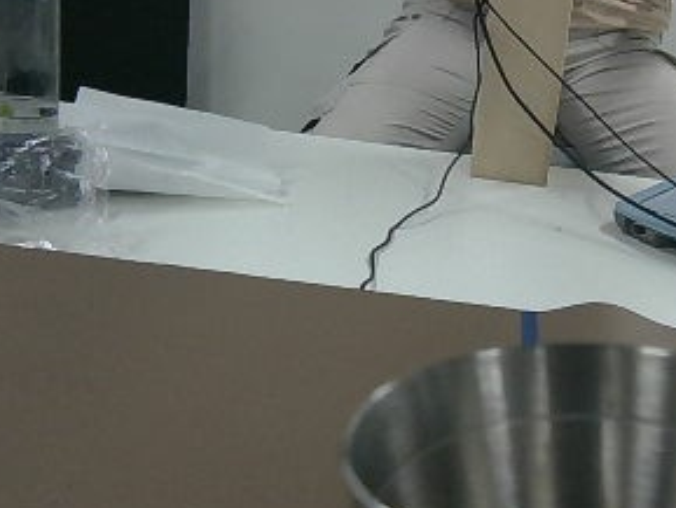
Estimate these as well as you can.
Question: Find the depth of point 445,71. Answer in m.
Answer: 1.555 m

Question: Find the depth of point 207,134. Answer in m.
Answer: 1.174 m

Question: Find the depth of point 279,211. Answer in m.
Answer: 1.122 m

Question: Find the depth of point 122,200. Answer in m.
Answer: 1.115 m

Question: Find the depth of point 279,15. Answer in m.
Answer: 2.550 m

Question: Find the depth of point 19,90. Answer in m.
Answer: 1.150 m

